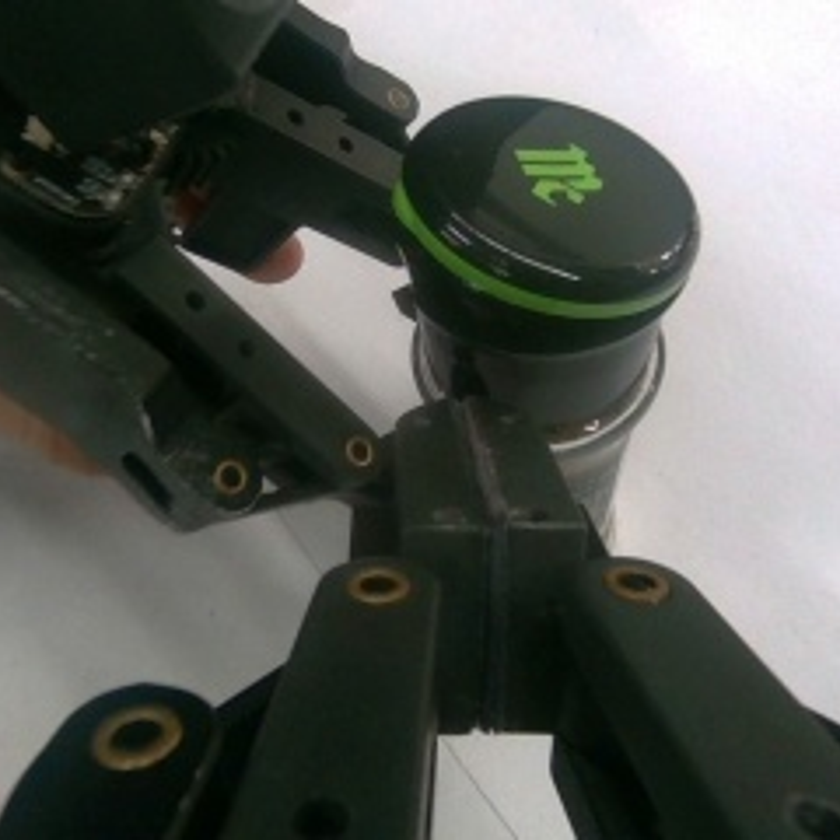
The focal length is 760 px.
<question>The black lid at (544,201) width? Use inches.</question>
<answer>1.5</answer>
